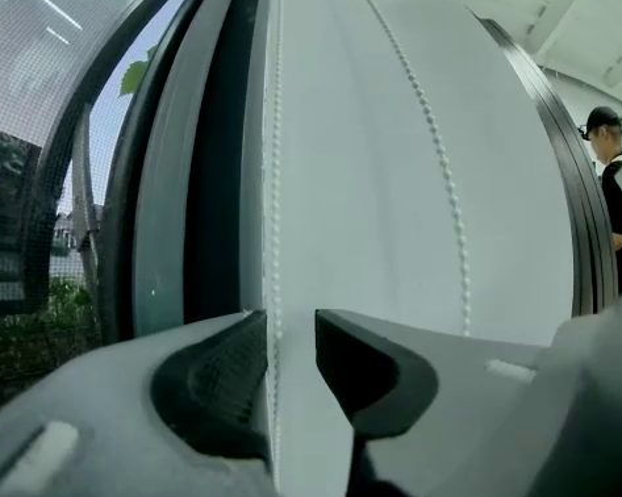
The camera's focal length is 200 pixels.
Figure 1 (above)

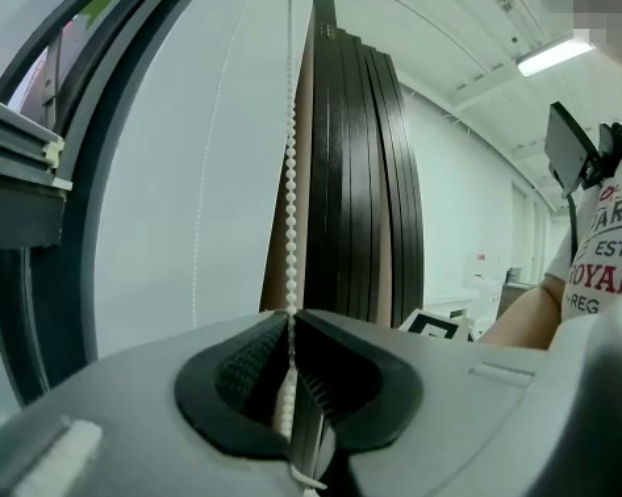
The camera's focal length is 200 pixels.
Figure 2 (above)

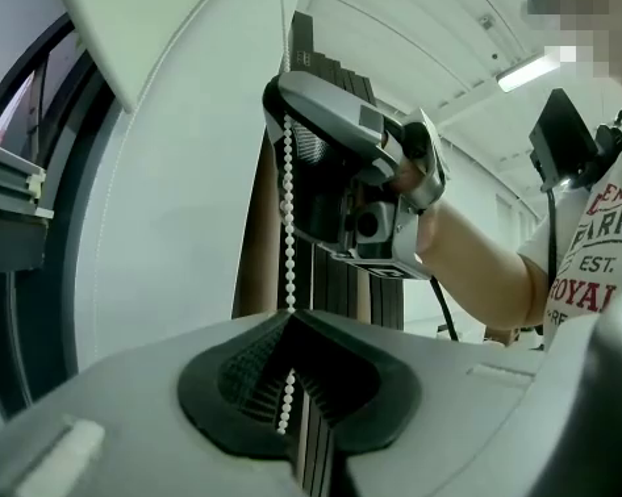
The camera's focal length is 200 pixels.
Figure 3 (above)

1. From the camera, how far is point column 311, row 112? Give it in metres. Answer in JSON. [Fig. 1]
{"value_m": 0.150}
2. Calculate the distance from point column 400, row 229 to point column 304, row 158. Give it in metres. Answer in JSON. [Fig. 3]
{"value_m": 0.091}
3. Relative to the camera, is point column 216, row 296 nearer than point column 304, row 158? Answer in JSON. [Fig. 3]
{"value": false}
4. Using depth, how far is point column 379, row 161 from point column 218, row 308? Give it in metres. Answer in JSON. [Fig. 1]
{"value_m": 0.168}
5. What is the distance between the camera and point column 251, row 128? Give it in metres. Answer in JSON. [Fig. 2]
{"value_m": 0.240}
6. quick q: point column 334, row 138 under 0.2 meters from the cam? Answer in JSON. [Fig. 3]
{"value": true}
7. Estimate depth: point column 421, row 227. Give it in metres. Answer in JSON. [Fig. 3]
{"value_m": 0.179}
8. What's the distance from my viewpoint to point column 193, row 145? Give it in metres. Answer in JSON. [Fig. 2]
{"value_m": 0.216}
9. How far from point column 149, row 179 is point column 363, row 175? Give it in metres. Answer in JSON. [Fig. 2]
{"value_m": 0.466}
